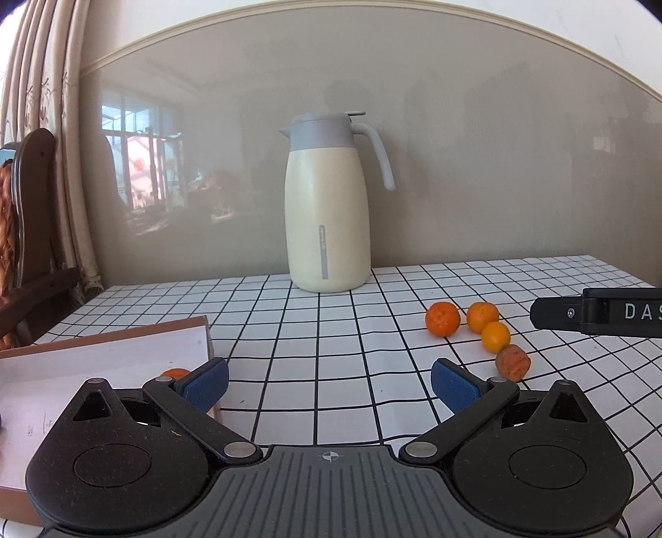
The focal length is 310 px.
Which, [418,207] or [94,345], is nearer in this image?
[94,345]

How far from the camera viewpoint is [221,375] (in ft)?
0.393

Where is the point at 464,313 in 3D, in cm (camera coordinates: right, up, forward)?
(17.0, -3.5, 36.9)

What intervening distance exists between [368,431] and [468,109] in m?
0.585

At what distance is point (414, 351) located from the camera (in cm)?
30.2

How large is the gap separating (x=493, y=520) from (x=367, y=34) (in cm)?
66.2

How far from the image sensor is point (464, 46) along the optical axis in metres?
0.443

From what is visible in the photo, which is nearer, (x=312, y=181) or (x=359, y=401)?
(x=359, y=401)

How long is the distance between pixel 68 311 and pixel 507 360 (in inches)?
31.09

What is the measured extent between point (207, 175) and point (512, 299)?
56.8cm

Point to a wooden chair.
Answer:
(29, 232)

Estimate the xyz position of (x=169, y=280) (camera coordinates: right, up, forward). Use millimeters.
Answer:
(-345, 11, 598)

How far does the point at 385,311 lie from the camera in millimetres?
392

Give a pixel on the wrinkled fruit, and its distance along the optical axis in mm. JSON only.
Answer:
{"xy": [513, 362], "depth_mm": 227}

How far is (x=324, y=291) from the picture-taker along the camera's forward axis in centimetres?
46.0

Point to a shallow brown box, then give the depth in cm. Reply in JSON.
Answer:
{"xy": [104, 352], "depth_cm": 26.2}

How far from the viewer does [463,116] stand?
49.6 centimetres

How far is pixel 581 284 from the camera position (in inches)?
16.27

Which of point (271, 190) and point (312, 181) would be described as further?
point (271, 190)

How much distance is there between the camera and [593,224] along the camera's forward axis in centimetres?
55.8
